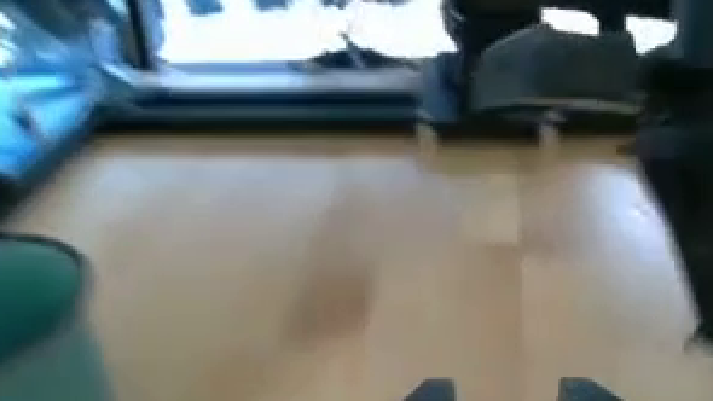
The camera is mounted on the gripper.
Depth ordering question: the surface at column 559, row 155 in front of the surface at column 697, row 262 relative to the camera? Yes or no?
no

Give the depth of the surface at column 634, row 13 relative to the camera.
97 cm

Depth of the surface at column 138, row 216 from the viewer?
61 cm

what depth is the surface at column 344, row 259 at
53 cm

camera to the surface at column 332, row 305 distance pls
48 cm

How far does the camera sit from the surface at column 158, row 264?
54 cm

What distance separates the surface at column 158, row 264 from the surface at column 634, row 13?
70 cm

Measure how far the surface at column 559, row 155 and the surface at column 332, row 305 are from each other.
28 cm

